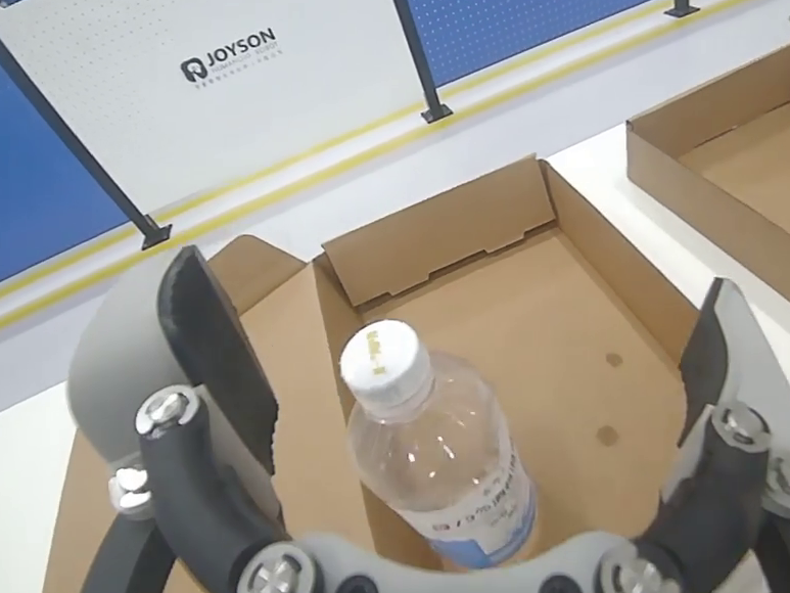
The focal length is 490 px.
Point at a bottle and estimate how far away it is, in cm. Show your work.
Position in the image: (433, 451)
Opposite edges: (360, 475), (503, 415)
Size in pixels = sqrt((503 - 360)^2 + (475 - 415)^2) = 155 px
Real size: about 6.4 cm
Depth = focal length * real size / size in pixels = 490 * 6.4 / 155 = 20.2 cm
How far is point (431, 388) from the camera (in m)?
0.184
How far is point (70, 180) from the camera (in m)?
2.057
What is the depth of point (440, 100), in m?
2.493
